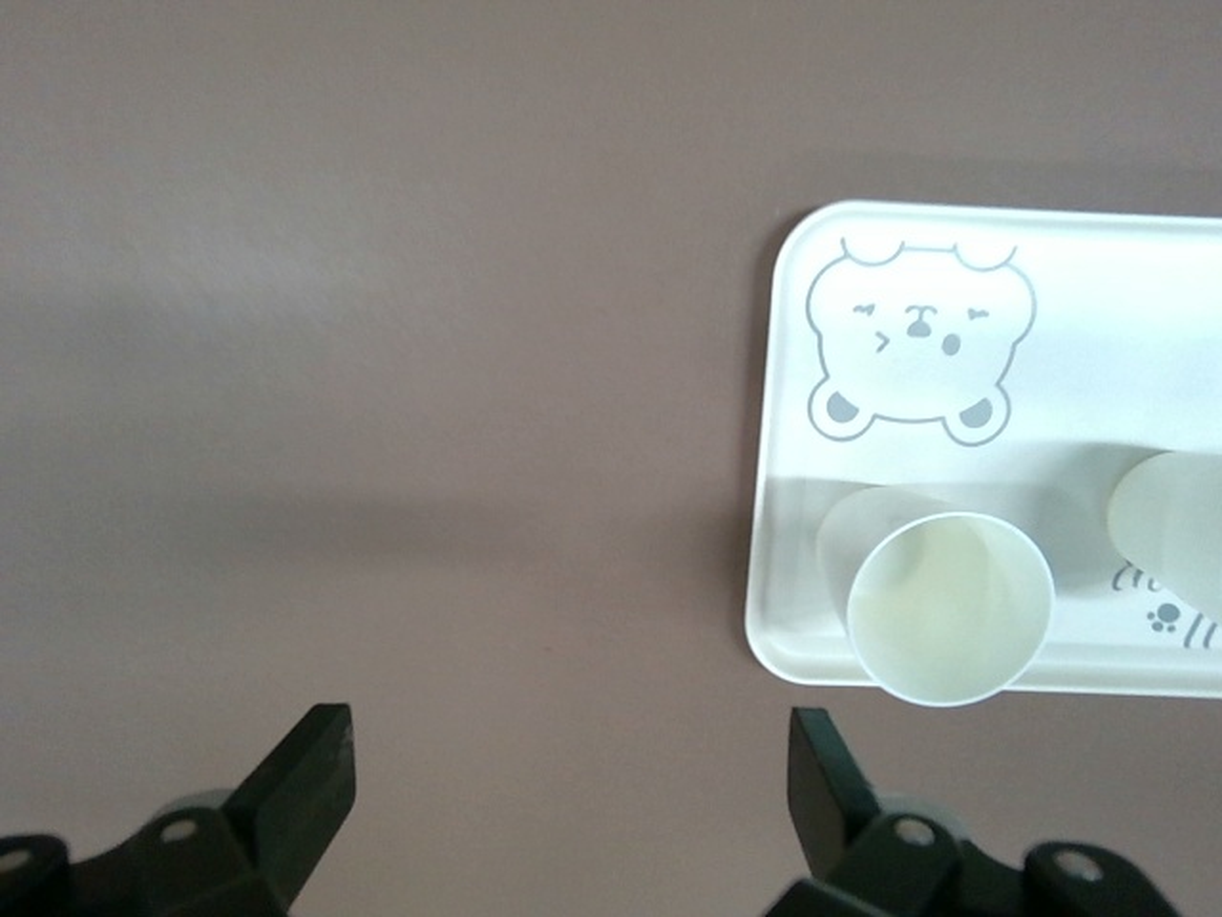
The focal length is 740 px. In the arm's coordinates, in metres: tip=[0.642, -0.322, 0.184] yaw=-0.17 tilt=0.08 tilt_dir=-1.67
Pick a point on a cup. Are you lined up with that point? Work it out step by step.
Cup: at (1165, 507)
Where the gripper would land: (593, 530)
Error right in the picture ≈ 0.240 m
Error up in the picture ≈ 0.016 m
Picture right, in the arm's axes = (cos(yaw), sin(yaw)) = (cos(-0.17), sin(-0.17)) = (0.986, -0.169)
Picture up, in the arm's axes = (-sin(yaw), cos(yaw)) = (0.169, 0.986)
Move = error right · picture right + error up · picture up = 0.240 · (0.986, -0.169) + 0.016 · (0.169, 0.986) = (0.239, -0.025) m
Target = tip + move = (0.642, -0.322) + (0.239, -0.025) = (0.881, -0.347) m
Length of the move = √(0.239² + (-0.025)²) = 0.240 m
Lined up (within 0.02 m)? 0.240 ≥ 0.02, so no
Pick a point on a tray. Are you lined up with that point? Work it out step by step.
Tray: at (982, 358)
Where the gripper would land: (593, 530)
Error right in the picture ≈ 0.177 m
Error up in the picture ≈ 0.078 m
Picture right, in the arm's axes = (cos(yaw), sin(yaw)) = (cos(-0.17), sin(-0.17)) = (0.986, -0.169)
Picture up, in the arm's axes = (-sin(yaw), cos(yaw)) = (0.169, 0.986)
Move = error right · picture right + error up · picture up = 0.177 · (0.986, -0.169) + 0.078 · (0.169, 0.986) = (0.188, 0.047) m
Target = tip + move = (0.642, -0.322) + (0.188, 0.047) = (0.830, -0.275) m
Length of the move = √(0.188² + 0.047²) = 0.194 m
Lined up (within 0.02 m)? 0.194 ≥ 0.02, so no
